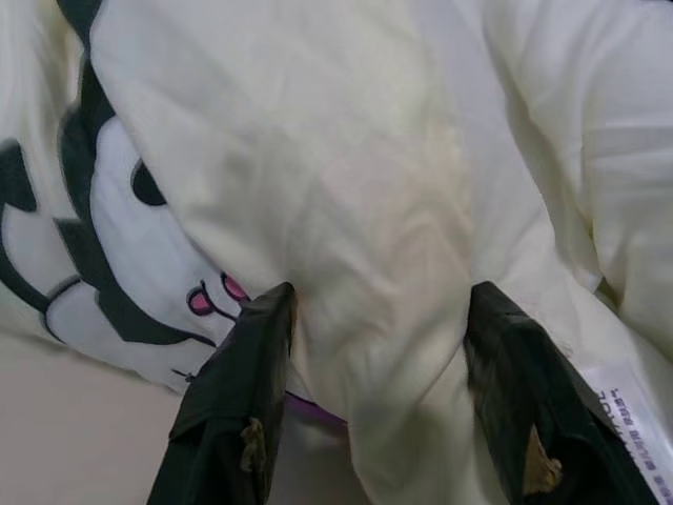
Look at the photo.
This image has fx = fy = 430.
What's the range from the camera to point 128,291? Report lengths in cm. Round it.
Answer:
About 12 cm
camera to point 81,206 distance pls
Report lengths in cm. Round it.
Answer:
About 12 cm
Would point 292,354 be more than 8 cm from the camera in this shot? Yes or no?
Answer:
Yes
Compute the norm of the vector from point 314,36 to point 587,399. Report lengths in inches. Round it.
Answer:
About 4 in
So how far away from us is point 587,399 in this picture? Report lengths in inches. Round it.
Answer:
About 3 in
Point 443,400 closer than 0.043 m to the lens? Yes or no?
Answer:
No
